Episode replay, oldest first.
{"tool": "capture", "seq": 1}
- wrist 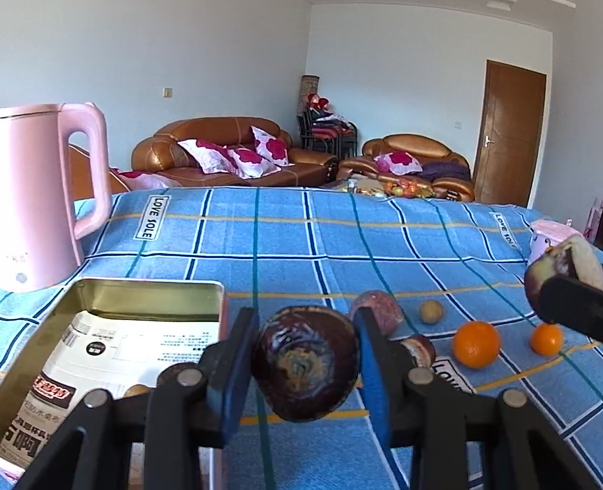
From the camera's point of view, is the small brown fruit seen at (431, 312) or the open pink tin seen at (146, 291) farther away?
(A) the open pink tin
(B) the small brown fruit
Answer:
(B)
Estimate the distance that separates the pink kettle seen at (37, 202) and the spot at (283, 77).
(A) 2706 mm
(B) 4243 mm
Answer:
(B)
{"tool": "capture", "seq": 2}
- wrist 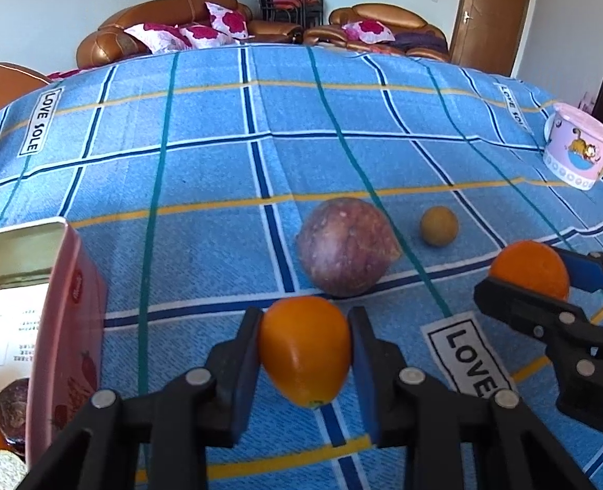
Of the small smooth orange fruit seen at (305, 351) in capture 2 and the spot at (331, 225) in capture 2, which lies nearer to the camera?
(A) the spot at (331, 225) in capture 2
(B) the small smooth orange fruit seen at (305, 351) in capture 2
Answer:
(B)
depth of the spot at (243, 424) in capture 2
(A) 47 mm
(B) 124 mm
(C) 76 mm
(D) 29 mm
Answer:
(C)
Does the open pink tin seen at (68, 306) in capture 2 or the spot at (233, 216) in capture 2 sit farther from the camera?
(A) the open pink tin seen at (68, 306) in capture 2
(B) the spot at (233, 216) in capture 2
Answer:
(B)
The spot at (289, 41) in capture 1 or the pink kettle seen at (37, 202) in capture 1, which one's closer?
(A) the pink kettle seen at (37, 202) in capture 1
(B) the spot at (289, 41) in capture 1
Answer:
(A)
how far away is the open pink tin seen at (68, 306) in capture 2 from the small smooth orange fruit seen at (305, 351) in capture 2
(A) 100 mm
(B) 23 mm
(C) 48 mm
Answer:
(A)
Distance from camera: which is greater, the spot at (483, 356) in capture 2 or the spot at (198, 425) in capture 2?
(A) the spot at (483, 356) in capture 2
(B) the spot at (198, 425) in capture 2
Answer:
(A)
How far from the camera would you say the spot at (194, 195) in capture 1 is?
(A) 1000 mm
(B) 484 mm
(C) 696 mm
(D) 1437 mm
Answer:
(B)
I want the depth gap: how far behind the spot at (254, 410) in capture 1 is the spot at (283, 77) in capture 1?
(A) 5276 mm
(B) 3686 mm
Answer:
(B)
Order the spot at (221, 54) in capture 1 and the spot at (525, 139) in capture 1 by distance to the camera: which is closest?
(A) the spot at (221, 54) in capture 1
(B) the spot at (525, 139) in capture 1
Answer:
(A)
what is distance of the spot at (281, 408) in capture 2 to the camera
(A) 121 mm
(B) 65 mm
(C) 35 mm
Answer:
(A)
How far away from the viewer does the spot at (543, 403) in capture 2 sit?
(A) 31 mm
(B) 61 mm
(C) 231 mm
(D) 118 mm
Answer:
(D)
